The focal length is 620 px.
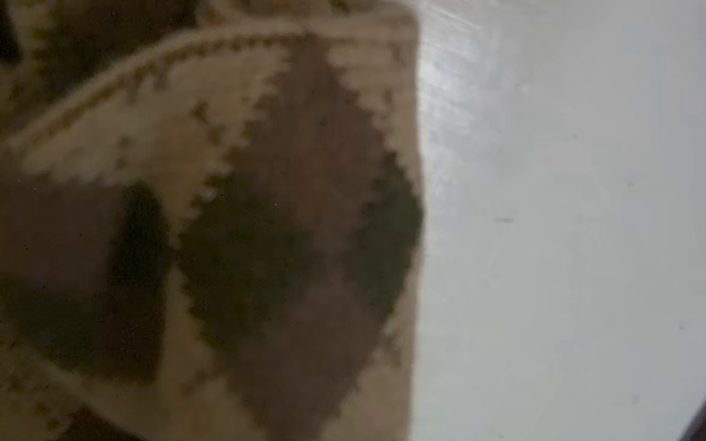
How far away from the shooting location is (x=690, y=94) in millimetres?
122

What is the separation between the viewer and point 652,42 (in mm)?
113

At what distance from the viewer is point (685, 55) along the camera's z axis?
11.7 cm

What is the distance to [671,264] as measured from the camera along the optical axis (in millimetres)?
140

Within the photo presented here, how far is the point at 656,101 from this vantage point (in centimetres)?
11.9

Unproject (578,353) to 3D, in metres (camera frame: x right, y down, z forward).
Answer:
(0.046, 0.025, 0.141)

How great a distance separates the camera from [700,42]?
0.117 m

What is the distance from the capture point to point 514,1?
0.099 meters

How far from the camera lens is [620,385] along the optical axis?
15.1cm

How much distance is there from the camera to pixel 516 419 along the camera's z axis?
143 mm

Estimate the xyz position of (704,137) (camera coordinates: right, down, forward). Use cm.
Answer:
(6.9, -1.7, 12.8)

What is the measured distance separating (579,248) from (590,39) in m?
0.040

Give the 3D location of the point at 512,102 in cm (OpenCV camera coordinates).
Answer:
(2.7, -2.0, 10.8)

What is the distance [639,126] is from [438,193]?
0.042 meters
